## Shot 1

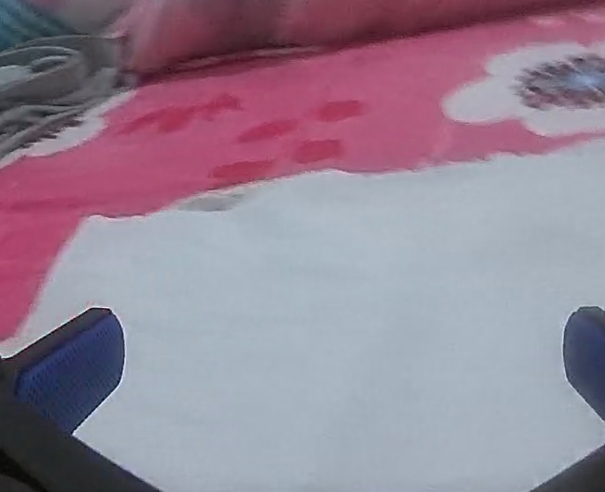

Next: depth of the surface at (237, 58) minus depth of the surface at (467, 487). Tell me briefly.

It's 60.9 cm farther away.

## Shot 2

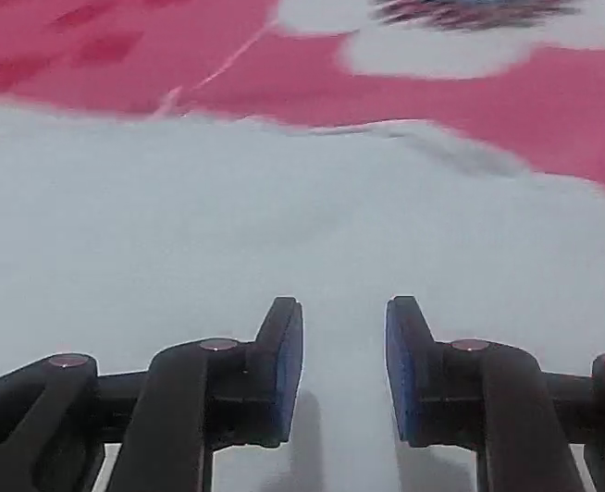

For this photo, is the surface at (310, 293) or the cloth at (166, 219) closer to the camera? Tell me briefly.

It's the surface at (310, 293).

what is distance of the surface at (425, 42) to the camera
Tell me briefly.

It's 36.6 cm away.

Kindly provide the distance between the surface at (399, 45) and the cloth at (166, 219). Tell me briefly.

They're about 18.2 cm apart.

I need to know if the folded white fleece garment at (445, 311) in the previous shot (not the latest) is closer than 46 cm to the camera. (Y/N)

Y.

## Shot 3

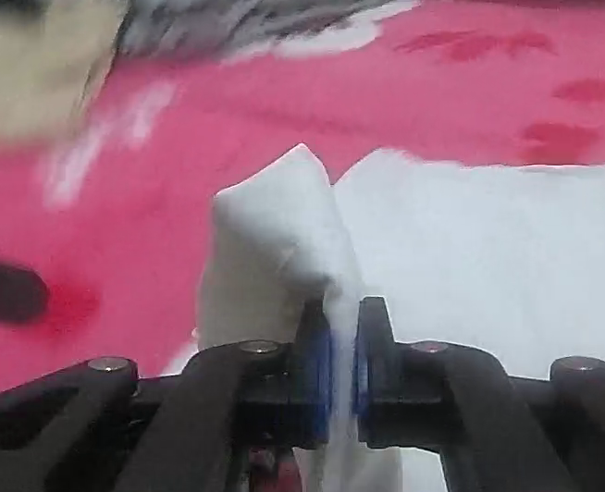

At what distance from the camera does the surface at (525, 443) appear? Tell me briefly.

7.0 cm.

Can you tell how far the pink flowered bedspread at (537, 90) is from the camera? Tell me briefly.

Around 46.0 cm.

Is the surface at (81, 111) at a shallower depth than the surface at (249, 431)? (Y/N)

N.

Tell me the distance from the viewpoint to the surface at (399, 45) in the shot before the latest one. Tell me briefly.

I'd estimate 36.6 cm.

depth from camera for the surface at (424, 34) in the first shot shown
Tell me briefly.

75.8 cm.

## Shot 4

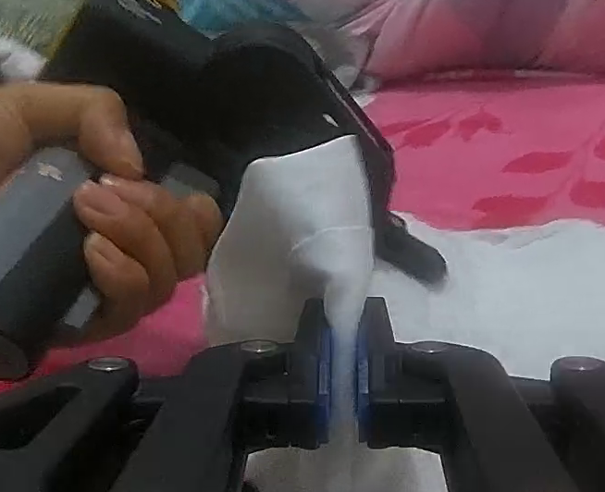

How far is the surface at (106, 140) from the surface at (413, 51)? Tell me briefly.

That's roughly 56.4 cm.

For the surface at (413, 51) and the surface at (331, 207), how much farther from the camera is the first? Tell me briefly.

57.6 cm more distance.

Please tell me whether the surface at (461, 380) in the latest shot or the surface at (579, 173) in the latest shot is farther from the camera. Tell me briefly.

The surface at (579, 173) in the latest shot is farther.

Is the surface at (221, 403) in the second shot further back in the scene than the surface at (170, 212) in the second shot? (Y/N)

N.

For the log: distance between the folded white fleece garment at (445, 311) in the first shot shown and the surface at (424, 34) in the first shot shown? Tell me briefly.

Looks like 52.4 cm.

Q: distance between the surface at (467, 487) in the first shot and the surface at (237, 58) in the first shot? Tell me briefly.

Somewhere around 70.0 cm.

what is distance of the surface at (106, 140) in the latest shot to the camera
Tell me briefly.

Maybe 20.5 cm.

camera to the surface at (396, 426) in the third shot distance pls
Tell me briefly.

That's 9.3 cm.

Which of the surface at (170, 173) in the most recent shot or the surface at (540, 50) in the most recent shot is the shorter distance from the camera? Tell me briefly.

The surface at (170, 173) in the most recent shot is the nearer one.

